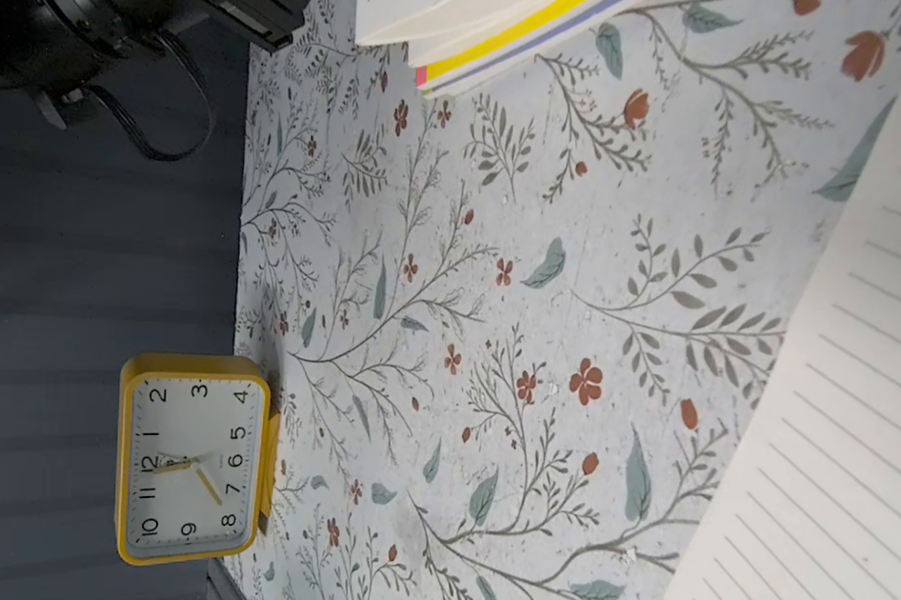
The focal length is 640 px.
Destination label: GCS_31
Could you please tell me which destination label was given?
GCS_31

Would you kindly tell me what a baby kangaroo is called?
A joey

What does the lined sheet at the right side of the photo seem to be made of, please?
It seems to be made of paper.

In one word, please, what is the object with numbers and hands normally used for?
Timekeeping

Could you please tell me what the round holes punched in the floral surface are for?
No holes; it has printed flowers.

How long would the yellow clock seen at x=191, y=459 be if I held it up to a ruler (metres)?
0.153

